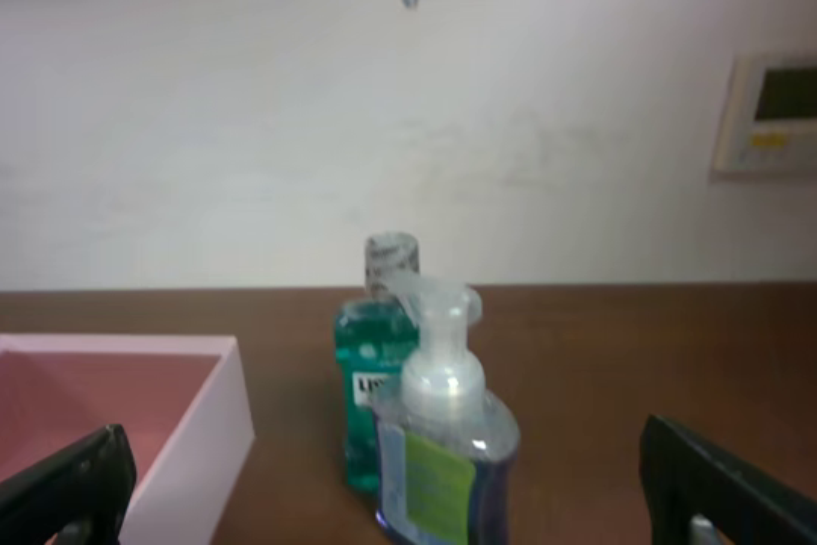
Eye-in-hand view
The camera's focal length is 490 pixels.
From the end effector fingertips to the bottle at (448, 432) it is 0.152m.
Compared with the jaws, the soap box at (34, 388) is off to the left.
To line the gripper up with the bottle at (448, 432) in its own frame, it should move 0.038m to the right and 0.097m down.
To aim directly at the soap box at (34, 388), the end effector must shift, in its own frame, down.
